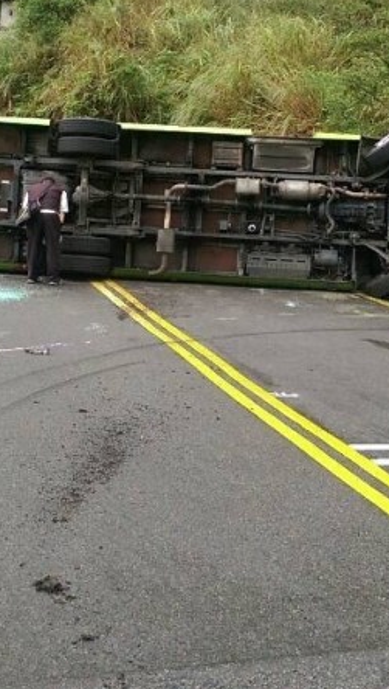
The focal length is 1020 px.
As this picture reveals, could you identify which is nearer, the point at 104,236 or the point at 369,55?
the point at 104,236

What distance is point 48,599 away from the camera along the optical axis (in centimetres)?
420

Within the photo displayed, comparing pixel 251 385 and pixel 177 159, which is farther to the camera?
pixel 177 159

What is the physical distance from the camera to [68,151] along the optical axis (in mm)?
13775

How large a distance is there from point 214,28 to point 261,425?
53.9 feet

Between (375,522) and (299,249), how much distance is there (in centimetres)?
929

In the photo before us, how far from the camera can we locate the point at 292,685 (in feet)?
12.0

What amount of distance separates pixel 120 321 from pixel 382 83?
8375 millimetres

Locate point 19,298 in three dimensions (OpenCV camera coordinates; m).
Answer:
(-2.12, -0.56, 12.30)

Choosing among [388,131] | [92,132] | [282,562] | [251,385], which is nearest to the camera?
[282,562]

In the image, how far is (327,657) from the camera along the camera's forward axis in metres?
3.86

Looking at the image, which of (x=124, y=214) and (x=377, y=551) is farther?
(x=124, y=214)

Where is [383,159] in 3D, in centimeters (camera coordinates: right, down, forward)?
(249, -245, 1345)

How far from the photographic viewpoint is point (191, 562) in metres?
4.65

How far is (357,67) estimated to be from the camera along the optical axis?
18045mm

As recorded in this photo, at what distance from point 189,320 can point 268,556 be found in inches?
266

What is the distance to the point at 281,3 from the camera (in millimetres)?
23785

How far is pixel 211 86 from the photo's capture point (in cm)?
1817

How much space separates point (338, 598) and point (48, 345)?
5.52 m

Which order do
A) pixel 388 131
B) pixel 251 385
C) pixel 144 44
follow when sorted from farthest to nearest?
1. pixel 144 44
2. pixel 388 131
3. pixel 251 385

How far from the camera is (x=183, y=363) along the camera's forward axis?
8928 mm

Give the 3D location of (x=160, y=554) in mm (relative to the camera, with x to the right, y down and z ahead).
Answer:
(-157, 911, 4710)

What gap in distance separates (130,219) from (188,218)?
0.81 meters
